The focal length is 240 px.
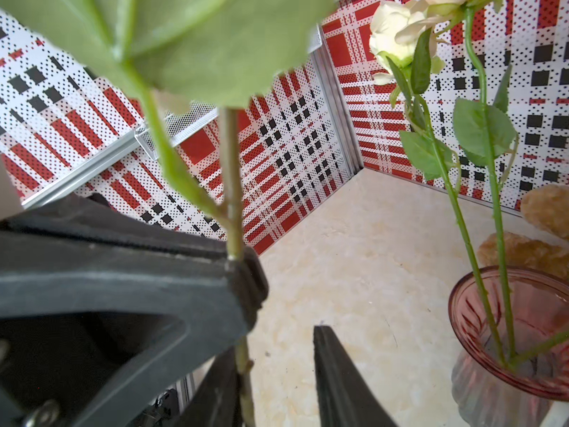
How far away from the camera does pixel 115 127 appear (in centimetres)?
49.9

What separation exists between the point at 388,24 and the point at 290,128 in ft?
1.569

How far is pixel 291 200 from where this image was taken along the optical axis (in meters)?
0.788

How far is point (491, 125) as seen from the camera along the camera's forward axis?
199 mm

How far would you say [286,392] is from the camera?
0.433 metres

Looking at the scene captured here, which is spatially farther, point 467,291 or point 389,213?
point 389,213

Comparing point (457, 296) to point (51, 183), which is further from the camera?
point (51, 183)

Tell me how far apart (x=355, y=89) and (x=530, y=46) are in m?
0.358

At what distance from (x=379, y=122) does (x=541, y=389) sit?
0.612 metres

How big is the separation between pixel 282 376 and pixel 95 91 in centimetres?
63.6

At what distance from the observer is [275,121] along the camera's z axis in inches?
26.28

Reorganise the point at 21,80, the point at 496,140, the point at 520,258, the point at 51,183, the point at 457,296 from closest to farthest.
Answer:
1. the point at 496,140
2. the point at 457,296
3. the point at 520,258
4. the point at 21,80
5. the point at 51,183

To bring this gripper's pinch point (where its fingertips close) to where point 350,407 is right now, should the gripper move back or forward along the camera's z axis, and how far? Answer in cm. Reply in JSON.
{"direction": "back", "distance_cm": 3.6}

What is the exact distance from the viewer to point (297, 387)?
0.432m

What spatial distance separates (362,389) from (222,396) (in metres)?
0.037

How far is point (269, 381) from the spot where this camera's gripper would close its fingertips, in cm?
44.1

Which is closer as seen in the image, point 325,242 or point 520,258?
point 520,258

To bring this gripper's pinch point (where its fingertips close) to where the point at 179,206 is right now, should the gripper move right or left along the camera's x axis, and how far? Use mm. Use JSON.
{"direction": "left", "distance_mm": 272}

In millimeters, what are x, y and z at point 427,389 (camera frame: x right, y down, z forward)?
(209, 240, 358)

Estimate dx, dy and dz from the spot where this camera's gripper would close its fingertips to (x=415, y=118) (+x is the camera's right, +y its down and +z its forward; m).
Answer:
(0.128, -0.135, 0.137)

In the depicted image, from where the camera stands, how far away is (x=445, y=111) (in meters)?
0.506

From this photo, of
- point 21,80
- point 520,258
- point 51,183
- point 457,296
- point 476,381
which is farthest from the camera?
point 51,183

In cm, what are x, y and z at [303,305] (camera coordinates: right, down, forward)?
(4.2, 19.2, 54.1)

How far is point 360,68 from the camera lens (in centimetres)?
59.7

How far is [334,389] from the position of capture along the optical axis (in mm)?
67

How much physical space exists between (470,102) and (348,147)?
0.597 meters

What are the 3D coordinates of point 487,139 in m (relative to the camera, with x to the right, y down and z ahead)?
(0.168, -0.057, 0.202)
